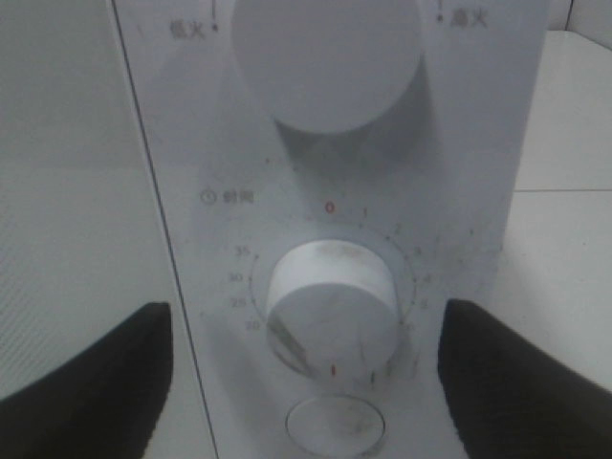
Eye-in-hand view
**distance from camera to the spot at (562, 152)? Answer in mm. Tell me briefly.**
The scene depth at the spot at (562, 152) is 487 millimetres.

**distance from camera to the spot at (292, 153)? Answer in mm. Tell me briefly.**
The scene depth at the spot at (292, 153) is 118 millimetres.

**distance from camera to the round button at (334, 425)? Answer in mm. Use a full sentence.**
The scene depth at the round button at (334, 425) is 171 millimetres.

**distance from camera to the spot at (86, 37)? Answer in mm. Tell me briefly.**
The scene depth at the spot at (86, 37) is 108 millimetres.

